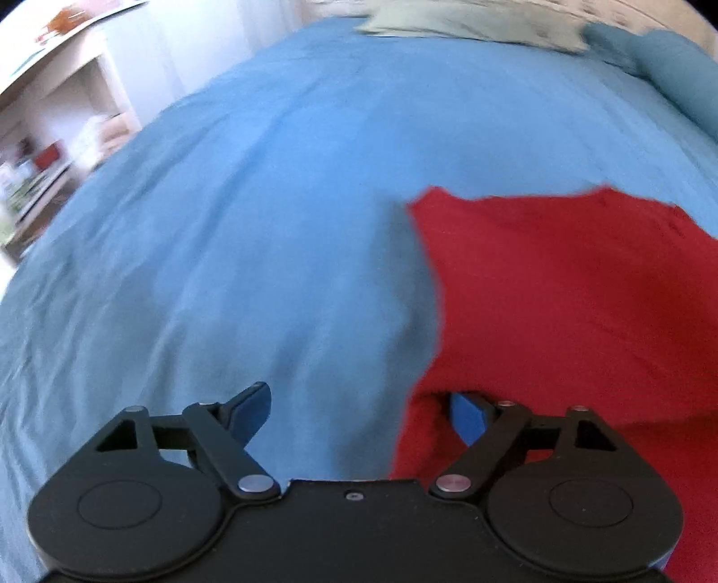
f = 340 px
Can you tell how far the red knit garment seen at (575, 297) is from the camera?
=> 16.7 cm
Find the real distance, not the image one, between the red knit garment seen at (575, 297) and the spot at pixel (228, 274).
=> 22.2 cm
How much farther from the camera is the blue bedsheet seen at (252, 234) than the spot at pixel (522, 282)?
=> 5.9 cm
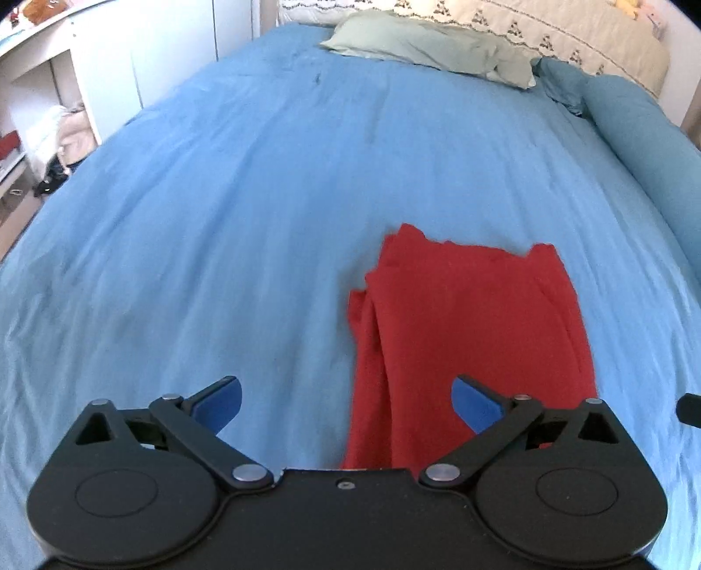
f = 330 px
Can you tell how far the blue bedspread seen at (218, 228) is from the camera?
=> 32.1 cm
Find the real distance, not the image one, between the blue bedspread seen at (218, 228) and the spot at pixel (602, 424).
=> 35.0 cm
